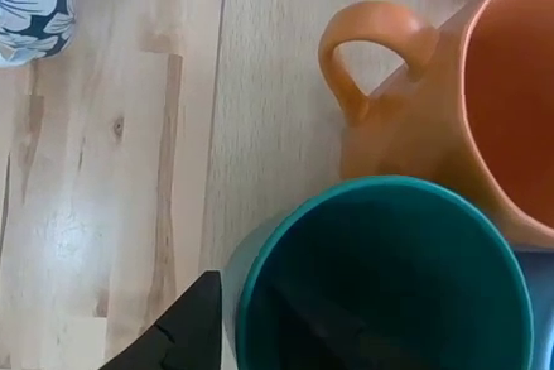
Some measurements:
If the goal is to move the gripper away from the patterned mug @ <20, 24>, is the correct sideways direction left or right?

right

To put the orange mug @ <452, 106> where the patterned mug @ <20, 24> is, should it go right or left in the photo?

left

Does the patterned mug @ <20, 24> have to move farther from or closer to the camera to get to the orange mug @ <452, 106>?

closer

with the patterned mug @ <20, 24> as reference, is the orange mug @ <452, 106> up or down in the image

down

